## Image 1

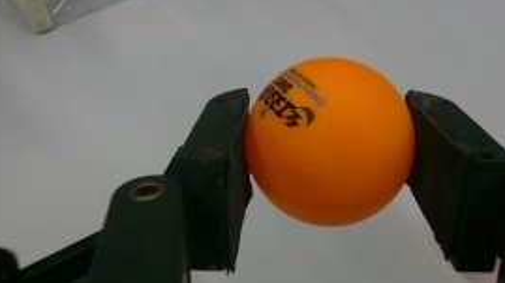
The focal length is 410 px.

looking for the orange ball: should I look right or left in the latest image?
right

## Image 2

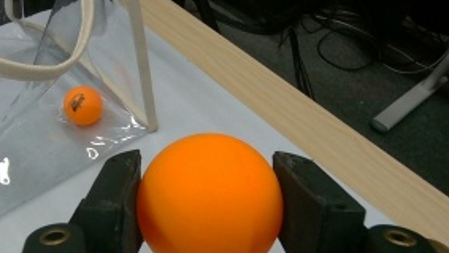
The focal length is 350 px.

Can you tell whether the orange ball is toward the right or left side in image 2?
left

